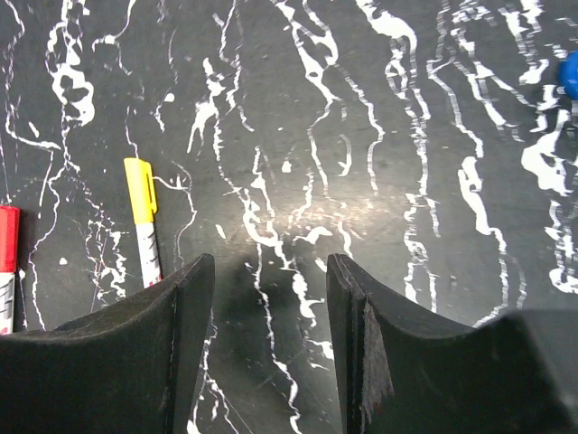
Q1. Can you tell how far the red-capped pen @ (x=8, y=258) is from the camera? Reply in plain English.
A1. From the viewpoint of this photo, the red-capped pen @ (x=8, y=258) is 8.4 inches away.

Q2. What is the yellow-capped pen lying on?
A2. It is lying on a dark surface with white marble-like veins.

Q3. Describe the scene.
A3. Two black gripper fingers reach over a dark, marble-patterned surface with white veins. A yellow-capped pen lies to the left, with a red and white object at the left edge. Part of a blue object shows at the upper right edge.

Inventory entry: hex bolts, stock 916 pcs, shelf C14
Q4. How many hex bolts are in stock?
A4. 916 pcs

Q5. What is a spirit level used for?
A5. It is used to check whether a surface is perfectly horizontal or vertical.

